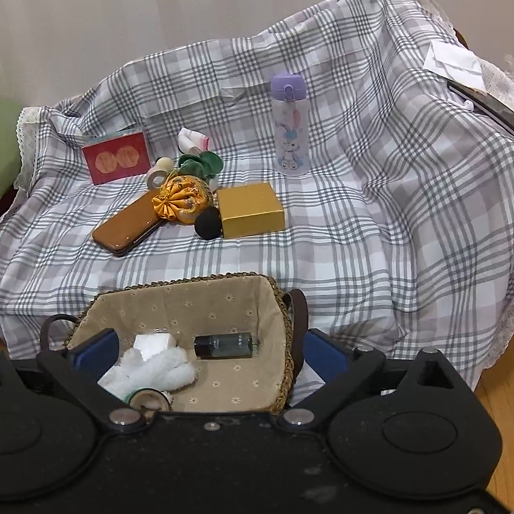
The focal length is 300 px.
Tap the purple-capped bottle seen at (289, 124) on its right side, camera view. Does the purple-capped bottle seen at (289, 124) end up farther or closer, relative to the green tape roll seen at (145, 398)?
closer

If the green tape roll seen at (145, 398) were pushed straight toward the dark bottle seen at (224, 347), which way would it move from the camera's view, right or left?
right

